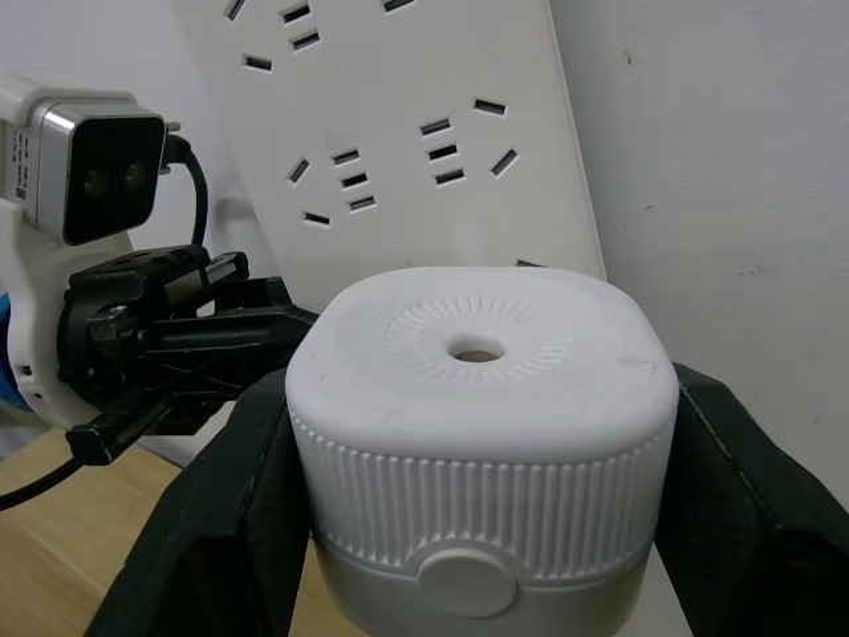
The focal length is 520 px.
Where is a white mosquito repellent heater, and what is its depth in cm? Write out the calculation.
Pixel: (478, 386)
Edge pixels: (299, 451), (669, 451)
Apparent size = 669 - 299 = 370 px
Actual size ≈ 5.0 cm
Distance = focal length · actual size / apparent size = 520 · 5.0 / 370 = 7.0 cm
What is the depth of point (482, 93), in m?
0.122
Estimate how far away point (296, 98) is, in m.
0.130
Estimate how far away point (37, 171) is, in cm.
14.1
